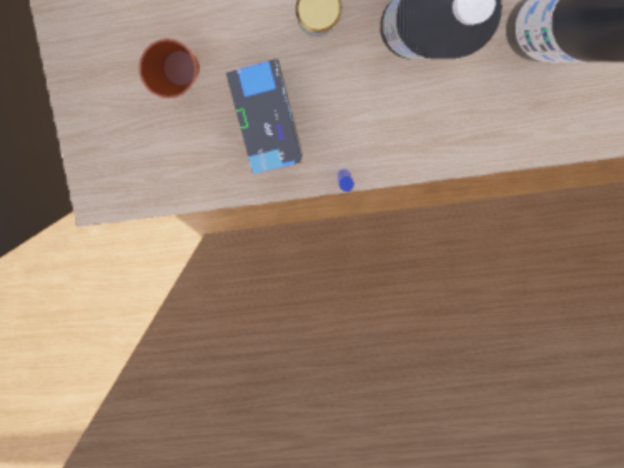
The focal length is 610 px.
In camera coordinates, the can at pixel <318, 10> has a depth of 0.676 m.
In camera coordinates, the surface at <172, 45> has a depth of 0.767 m.
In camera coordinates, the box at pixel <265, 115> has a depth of 0.769 m.
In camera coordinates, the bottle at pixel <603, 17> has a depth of 0.571 m.
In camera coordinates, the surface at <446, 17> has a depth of 0.541 m.
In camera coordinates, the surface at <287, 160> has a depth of 0.785 m.
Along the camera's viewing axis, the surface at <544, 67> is 0.826 m out.
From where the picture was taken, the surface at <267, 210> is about 1.830 m away.
